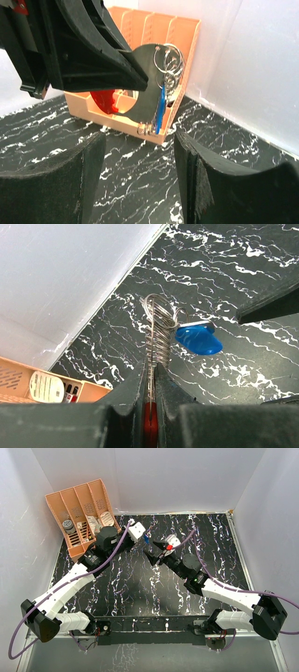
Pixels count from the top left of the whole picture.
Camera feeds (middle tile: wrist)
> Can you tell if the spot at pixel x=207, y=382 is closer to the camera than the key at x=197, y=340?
No
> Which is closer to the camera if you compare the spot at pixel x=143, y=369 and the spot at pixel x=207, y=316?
The spot at pixel x=143, y=369
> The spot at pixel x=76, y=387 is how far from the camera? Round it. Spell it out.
Fifty-five centimetres
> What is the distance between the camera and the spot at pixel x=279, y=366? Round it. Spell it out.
Thirty-eight centimetres
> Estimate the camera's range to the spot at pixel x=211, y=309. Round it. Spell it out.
Forty-nine centimetres
